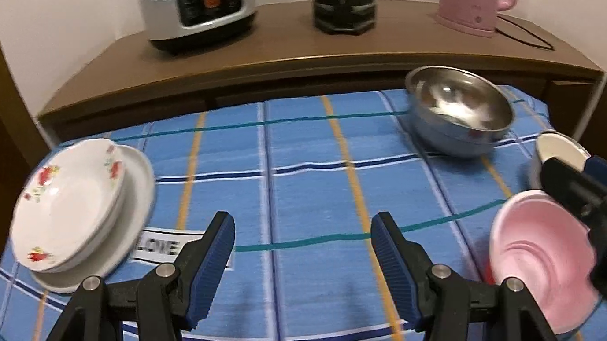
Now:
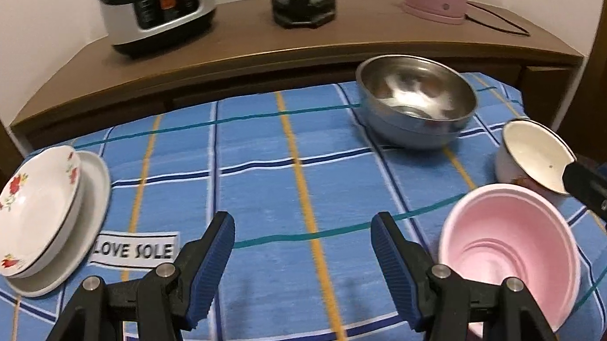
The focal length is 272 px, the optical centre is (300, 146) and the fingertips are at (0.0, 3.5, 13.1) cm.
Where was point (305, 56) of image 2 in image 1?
[349, 63]
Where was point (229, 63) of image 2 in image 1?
[273, 65]
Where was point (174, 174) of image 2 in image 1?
[224, 172]
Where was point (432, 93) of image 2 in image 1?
[472, 105]
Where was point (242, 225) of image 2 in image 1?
[299, 225]
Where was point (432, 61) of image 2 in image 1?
[472, 74]
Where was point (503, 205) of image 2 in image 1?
[537, 211]
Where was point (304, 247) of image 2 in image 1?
[362, 247]
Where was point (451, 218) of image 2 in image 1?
[496, 221]
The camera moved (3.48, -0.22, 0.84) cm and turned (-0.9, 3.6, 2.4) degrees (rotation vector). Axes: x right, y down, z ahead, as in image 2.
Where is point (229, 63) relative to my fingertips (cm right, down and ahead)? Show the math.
Same point in image 1: (273, 65)
Lens distortion: too large to triangulate
Depth ≈ 33.6 cm
Right of the camera ≈ -9.4 cm
Down from the camera ≈ -10.9 cm
From the fingertips = (right, down, depth) - fingertips = (-9.4, -10.9, 33.6) - (0.0, 3.5, 13.1) = (-9.4, -14.4, 20.5) cm
If I closed now, would that point be between the fingertips? no
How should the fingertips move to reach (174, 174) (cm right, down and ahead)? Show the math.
Same point in image 1: (224, 172)
Lens distortion: too large to triangulate
Depth ≈ 24.7 cm
Right of the camera ≈ -12.4 cm
Down from the camera ≈ 2.8 cm
From the fingertips = (right, down, depth) - fingertips = (-12.4, 2.8, 24.7) - (0.0, 3.5, 13.1) = (-12.4, -0.7, 11.6) cm
If I closed now, would that point be between the fingertips? no
